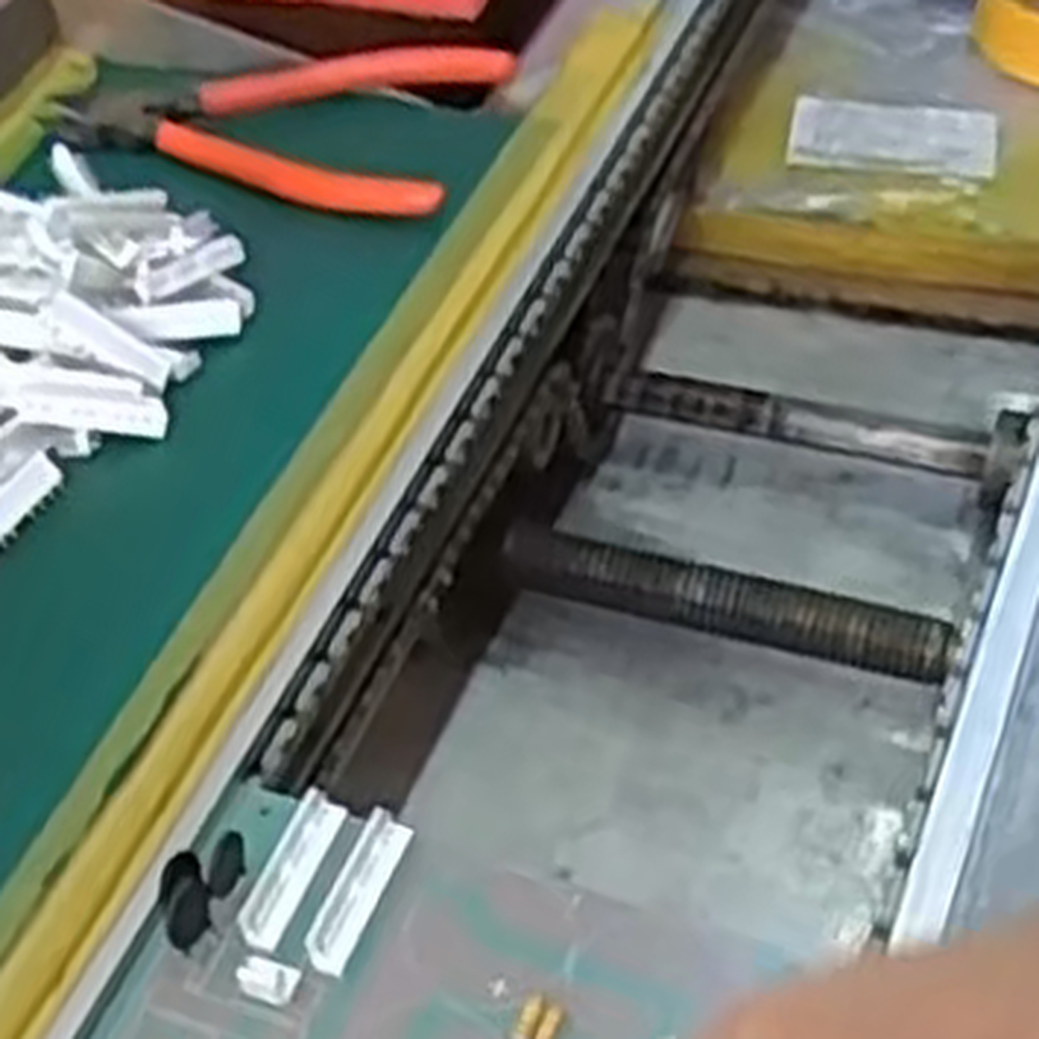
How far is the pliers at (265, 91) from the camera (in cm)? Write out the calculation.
Opposite edges: (53, 124), (513, 58)
Physical span parallel to the image plane ≈ 14.8 cm
Span in pixels = √((513 - 53)² + (124 - 58)²) = 465 px
Focal length ≈ 1820 px
Distance = focal length · physical span / span in pixels = 1820 · 14.8 / 465 = 57.9 cm
